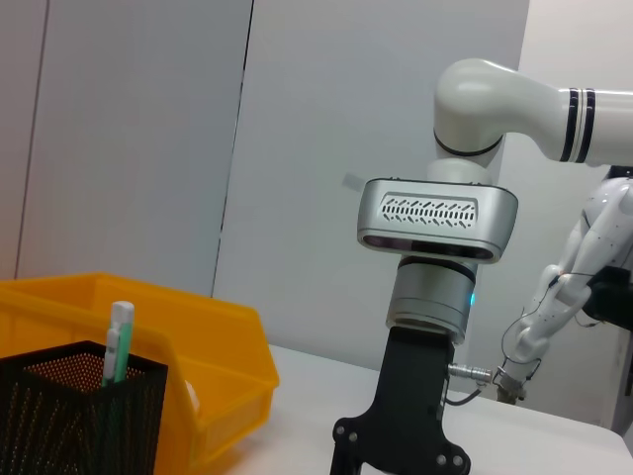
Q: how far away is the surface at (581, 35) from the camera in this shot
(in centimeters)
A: 251.7 centimeters
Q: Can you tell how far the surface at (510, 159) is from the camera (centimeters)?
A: 259.1 centimeters
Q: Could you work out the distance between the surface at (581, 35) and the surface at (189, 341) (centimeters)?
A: 248.7 centimeters
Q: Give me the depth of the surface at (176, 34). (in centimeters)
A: 75.6 centimeters
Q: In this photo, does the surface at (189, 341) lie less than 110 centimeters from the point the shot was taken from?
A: yes
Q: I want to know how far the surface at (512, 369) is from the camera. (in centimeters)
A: 200.8 centimeters
